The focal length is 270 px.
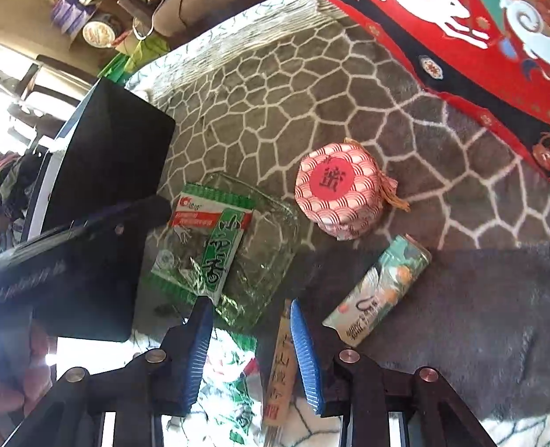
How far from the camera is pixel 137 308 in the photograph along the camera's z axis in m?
0.25

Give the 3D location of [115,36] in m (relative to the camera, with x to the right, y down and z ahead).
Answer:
(-0.911, -1.142, 1.133)

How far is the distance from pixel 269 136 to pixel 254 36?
0.18 metres

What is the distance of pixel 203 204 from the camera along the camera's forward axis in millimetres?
205

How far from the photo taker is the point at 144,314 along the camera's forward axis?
9.54 inches

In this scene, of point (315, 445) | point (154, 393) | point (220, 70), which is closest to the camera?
point (154, 393)

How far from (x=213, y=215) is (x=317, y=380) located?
0.15m

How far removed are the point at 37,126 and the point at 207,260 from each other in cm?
99.6

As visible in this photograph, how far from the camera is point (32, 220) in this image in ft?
1.22

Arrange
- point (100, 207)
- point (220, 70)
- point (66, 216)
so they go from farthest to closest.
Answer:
point (220, 70) → point (100, 207) → point (66, 216)

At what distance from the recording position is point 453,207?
0.13 m

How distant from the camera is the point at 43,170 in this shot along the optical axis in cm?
39.0

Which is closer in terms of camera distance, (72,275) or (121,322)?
(72,275)

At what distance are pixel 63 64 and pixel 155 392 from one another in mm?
1502

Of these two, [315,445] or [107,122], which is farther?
[107,122]

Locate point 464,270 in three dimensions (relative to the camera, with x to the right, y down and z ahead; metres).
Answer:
(0.100, 0.023, 0.116)

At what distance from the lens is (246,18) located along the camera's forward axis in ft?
1.03

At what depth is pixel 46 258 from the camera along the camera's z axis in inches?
3.07

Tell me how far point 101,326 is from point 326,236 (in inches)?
9.11

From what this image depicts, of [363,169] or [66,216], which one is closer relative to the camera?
[363,169]

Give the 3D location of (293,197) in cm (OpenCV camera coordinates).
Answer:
(1.3, -1.8, 18.8)

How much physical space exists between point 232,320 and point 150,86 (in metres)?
0.46

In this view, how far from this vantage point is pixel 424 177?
0.463ft
